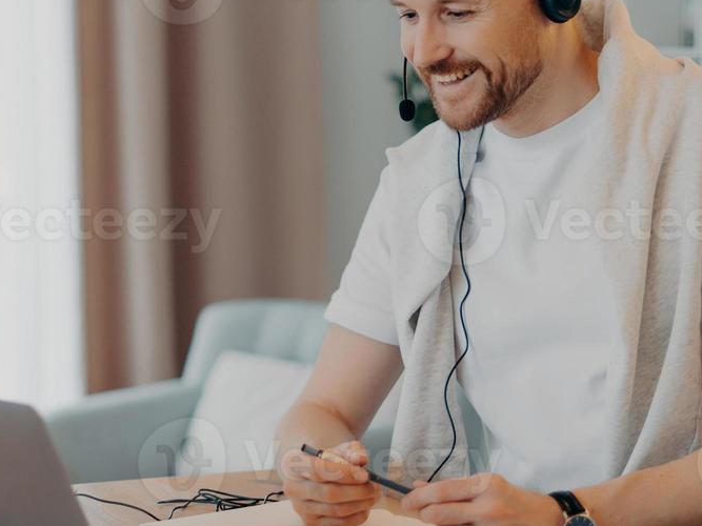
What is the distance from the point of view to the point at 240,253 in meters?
4.08

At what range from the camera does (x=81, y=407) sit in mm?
3091

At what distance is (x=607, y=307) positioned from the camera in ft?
5.43

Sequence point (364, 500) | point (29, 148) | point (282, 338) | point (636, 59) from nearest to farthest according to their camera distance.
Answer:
point (364, 500) < point (636, 59) < point (282, 338) < point (29, 148)

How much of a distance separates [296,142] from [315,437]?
96.7 inches

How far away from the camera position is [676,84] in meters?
1.68

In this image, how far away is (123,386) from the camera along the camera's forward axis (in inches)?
155

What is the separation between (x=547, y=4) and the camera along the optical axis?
1676mm

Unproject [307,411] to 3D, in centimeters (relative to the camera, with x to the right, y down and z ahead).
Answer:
(-5, 17, 179)

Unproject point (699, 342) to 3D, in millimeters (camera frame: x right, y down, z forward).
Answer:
(356, 81, 1602)

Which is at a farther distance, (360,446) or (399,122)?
(399,122)

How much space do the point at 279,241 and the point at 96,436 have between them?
1.21 metres

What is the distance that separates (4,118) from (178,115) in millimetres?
467

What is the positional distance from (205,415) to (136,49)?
117 cm

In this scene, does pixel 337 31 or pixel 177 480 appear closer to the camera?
pixel 177 480

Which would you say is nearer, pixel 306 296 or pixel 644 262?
pixel 644 262

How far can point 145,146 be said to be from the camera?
3.83 meters

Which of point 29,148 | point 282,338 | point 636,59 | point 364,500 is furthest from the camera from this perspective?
point 29,148

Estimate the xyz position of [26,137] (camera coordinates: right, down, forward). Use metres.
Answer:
(-0.80, -0.31, 3.78)

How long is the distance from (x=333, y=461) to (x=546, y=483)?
375mm

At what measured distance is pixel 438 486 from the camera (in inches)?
53.5

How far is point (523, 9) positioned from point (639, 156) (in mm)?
204

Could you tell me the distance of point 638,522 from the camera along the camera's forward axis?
147cm
